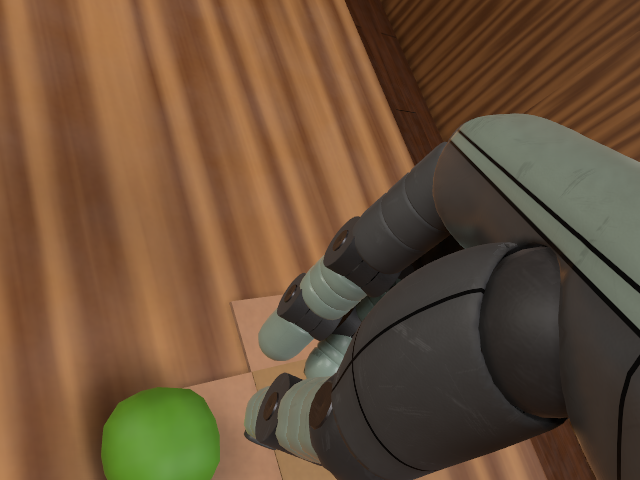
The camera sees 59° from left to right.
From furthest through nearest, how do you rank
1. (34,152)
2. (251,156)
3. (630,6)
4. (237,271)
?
1. (630,6)
2. (251,156)
3. (237,271)
4. (34,152)

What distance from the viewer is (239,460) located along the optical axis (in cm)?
34.2

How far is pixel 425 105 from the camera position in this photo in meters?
2.56

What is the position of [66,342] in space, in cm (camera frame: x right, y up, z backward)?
(-14.1, -5.7, -31.6)

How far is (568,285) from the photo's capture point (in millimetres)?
82

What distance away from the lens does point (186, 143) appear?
1.415ft

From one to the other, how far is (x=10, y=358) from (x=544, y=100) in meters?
2.20

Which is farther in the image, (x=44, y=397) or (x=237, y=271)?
(x=237, y=271)

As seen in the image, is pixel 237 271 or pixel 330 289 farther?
pixel 237 271

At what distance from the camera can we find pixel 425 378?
0.320 ft

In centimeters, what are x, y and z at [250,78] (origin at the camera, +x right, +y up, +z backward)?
(-6.3, 14.5, -50.9)

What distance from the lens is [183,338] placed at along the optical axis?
1.177 ft

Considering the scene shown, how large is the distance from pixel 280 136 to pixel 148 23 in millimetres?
141

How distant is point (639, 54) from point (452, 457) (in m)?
2.18

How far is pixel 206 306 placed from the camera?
1.243ft

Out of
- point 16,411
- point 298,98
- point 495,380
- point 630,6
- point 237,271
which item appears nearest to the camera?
point 495,380

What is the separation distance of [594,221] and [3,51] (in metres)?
0.40

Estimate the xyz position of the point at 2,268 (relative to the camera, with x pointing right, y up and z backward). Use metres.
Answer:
(-0.176, -0.016, -0.313)

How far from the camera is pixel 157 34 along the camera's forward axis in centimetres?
46.5

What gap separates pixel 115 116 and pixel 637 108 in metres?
1.97

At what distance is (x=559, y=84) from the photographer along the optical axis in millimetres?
2105

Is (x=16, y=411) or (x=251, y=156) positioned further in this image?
(x=251, y=156)

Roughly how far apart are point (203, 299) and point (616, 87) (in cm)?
200.5
